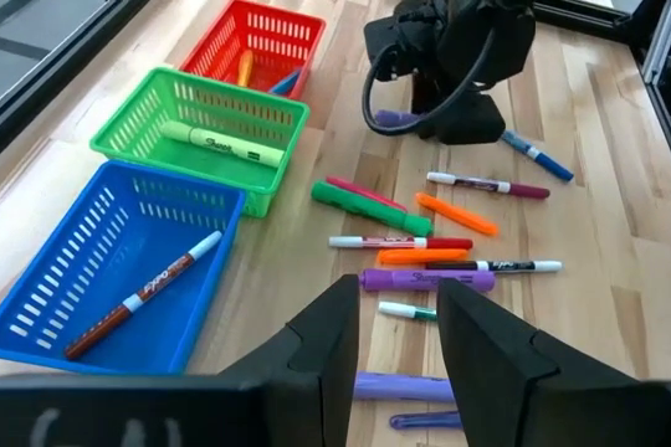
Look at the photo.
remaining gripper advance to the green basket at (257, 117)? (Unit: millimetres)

315

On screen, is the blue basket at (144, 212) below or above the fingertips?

above

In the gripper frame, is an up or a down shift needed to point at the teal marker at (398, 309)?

down

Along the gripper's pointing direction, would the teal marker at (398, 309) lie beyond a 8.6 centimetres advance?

yes

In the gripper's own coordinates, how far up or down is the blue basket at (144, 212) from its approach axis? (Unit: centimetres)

down by 5.0

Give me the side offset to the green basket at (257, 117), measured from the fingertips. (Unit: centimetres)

left by 12.2

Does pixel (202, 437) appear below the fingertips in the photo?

yes

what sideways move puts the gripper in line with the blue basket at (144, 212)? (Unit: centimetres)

left by 20.4

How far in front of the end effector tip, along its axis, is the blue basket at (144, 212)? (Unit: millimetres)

231

